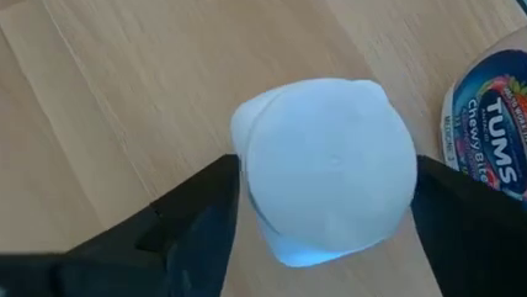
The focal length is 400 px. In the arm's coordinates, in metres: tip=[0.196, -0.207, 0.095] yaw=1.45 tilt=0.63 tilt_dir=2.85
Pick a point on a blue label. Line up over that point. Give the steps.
Blue label: at (500, 128)
Spot straight below the gripper: (322, 184)
Offset right in the picture ~ 0.062 m
Offset up in the picture ~ 0.020 m
Picture right, in the arm's axes = (cos(yaw), sin(yaw)) = (cos(1.45), sin(1.45)) = (0.121, 0.993)
Picture up, in the arm's axes = (-sin(yaw), cos(yaw)) = (-0.993, 0.121)
Move = offset right * picture right + offset up * picture up = 0.062 * (0.121, 0.993) + 0.020 * (-0.993, 0.121) = (-0.012, 0.064) m
New position = tip + move = (0.196, -0.207) + (-0.012, 0.064) = (0.184, -0.143) m
Length of the move = sqrt((-0.012)**2 + 0.064**2) = 0.065 m
Lined up already (within 0.02 m)? 0.065 >= 0.02, so no
